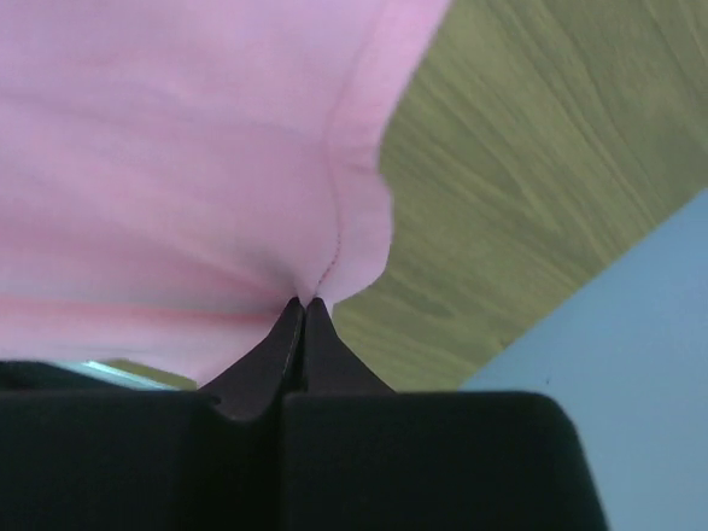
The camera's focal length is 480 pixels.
Along the approach vector, what's the offset from the TCP to the t-shirt near [154, 133]? No need to be exact. 2 in more.
Relative to my gripper, is the t-shirt near [154, 133] on the left or the right? Left for the t-shirt near [154, 133].
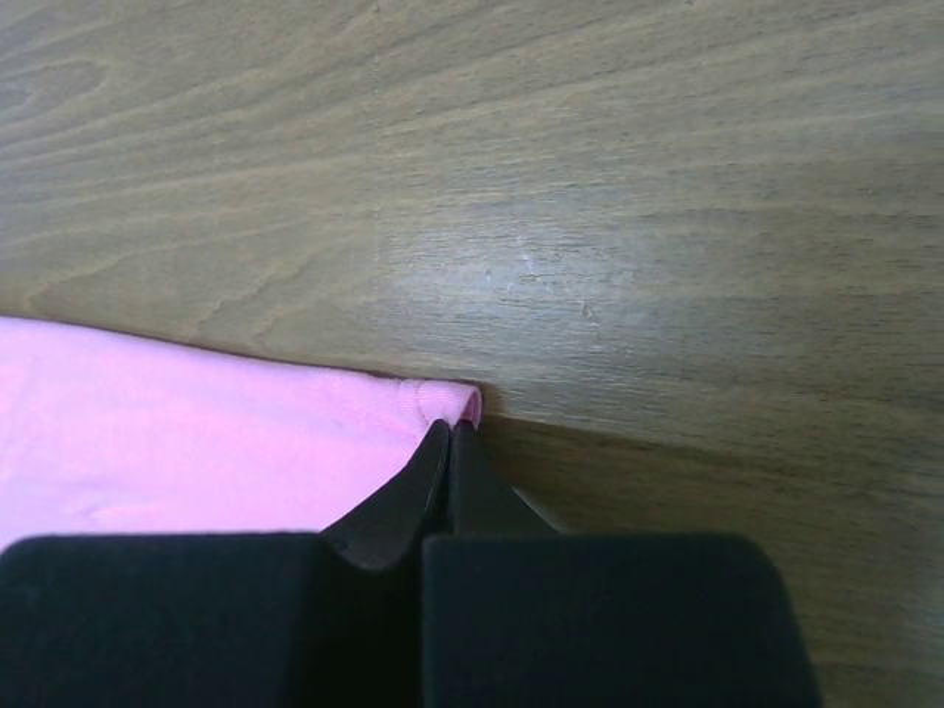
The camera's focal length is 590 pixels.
Relative to my gripper, is the hem near [221, 428] on the left or the right? Left for the hem near [221, 428].
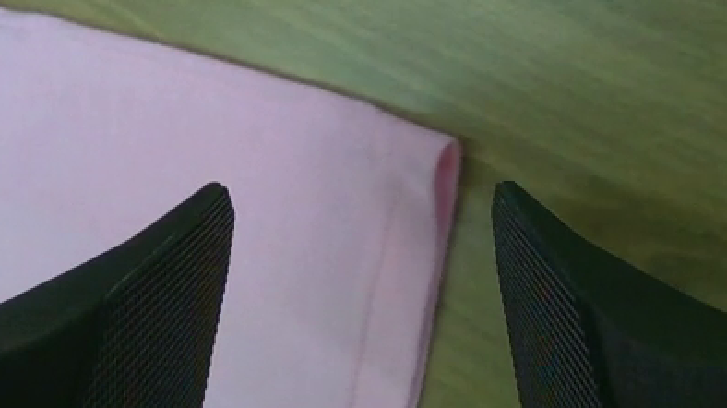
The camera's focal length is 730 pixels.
Relative to my gripper, is the pink fabric near [13, 156] on the left or the right? Left for the pink fabric near [13, 156].
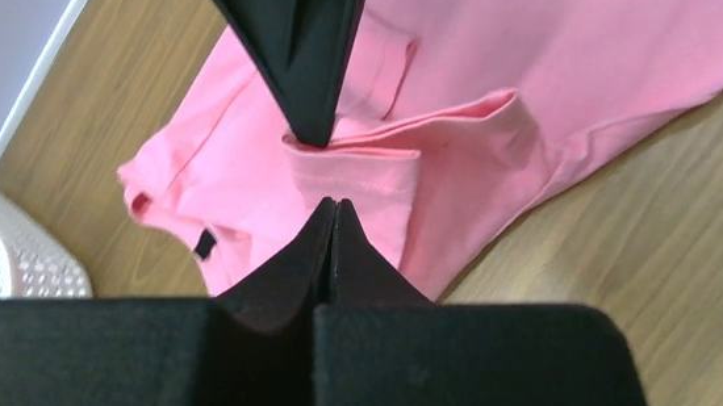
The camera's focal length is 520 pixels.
Relative to my gripper, is the small dark label near [205, 245] on the left or the right? Left for the small dark label near [205, 245].
